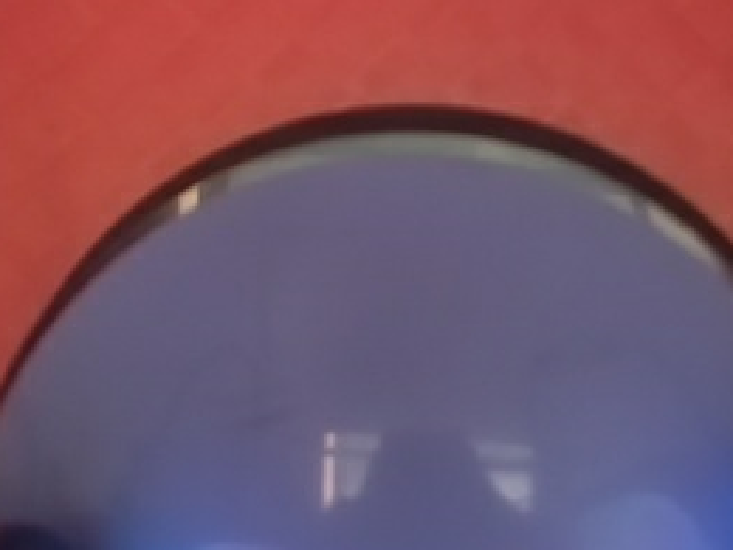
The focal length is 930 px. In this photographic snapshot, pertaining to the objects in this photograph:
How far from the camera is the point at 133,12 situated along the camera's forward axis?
4.19 inches

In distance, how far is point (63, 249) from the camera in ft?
0.350

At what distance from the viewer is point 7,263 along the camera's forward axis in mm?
107

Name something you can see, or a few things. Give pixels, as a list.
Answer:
- purple button (407,407)

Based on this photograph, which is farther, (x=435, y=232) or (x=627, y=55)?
(x=627, y=55)

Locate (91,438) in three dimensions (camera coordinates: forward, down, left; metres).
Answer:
(0.070, 0.012, 0.020)

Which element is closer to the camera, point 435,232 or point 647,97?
point 435,232

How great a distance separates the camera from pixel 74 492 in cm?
7.0

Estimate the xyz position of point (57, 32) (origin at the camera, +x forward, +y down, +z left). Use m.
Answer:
(0.107, -0.027, 0.035)

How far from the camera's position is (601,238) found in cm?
7.0

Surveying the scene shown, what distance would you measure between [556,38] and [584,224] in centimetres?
3.9

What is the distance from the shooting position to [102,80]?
4.19 inches

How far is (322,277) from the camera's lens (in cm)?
7.0

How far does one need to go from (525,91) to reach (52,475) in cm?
6.3

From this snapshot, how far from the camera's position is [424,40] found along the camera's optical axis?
0.103 metres

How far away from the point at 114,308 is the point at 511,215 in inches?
1.21
